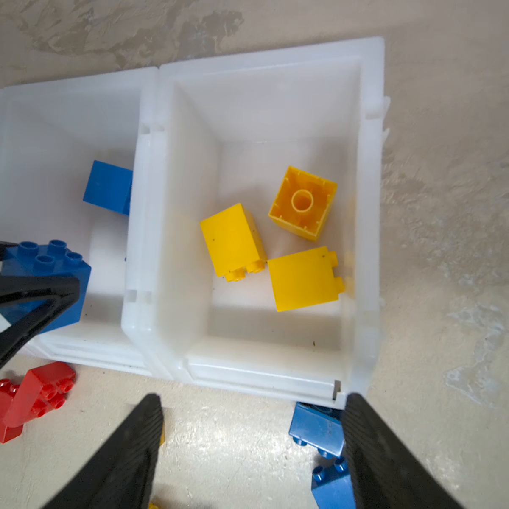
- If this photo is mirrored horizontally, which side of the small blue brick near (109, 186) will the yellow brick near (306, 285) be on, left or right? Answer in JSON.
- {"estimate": "left"}
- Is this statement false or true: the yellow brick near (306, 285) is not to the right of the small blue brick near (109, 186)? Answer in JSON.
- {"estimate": "false"}
